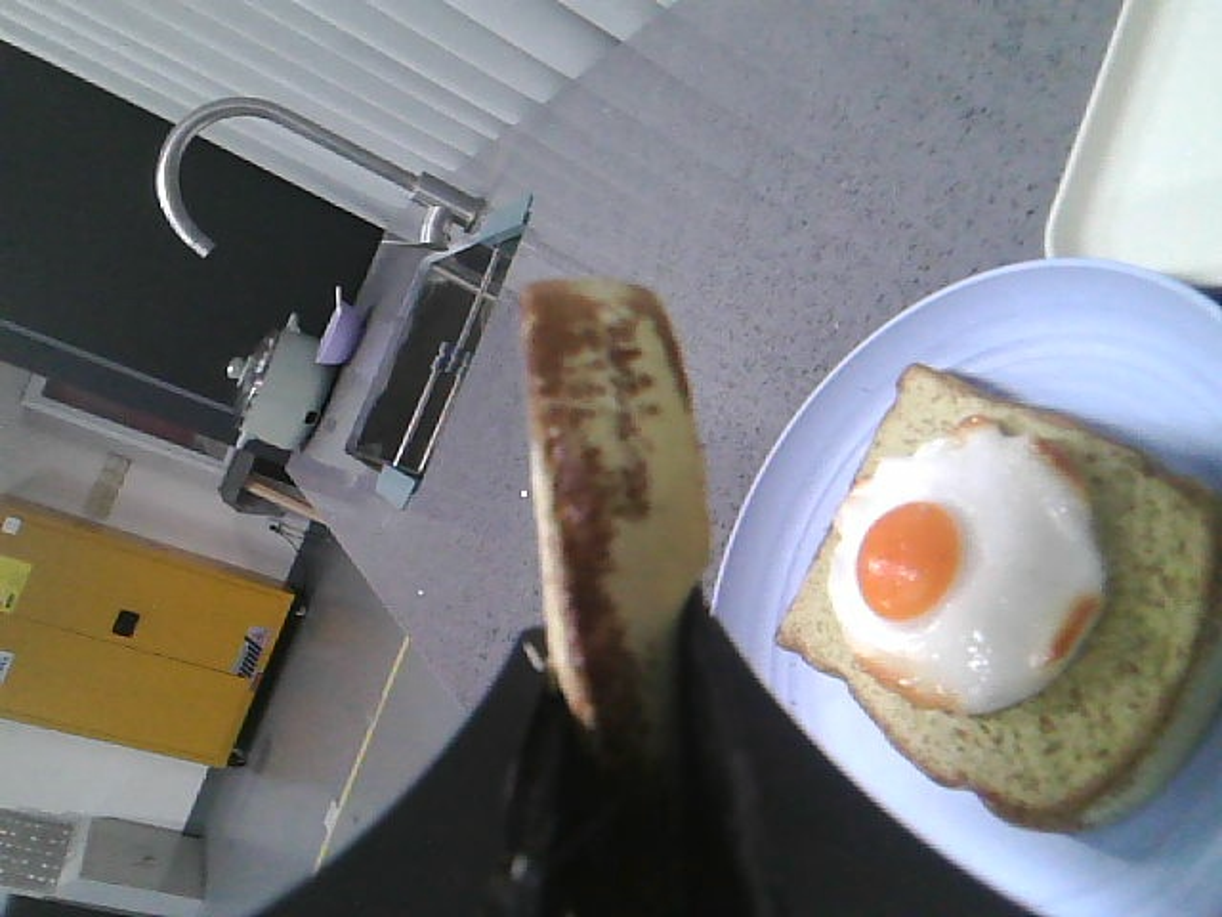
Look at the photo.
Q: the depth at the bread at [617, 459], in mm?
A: around 100 millimeters
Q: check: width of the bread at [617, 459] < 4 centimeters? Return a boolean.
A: true
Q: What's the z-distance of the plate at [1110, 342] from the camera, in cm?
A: around 28.1 centimeters
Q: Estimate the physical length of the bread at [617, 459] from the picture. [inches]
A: around 2.2 inches
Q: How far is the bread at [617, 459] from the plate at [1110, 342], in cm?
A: around 23.5 centimeters
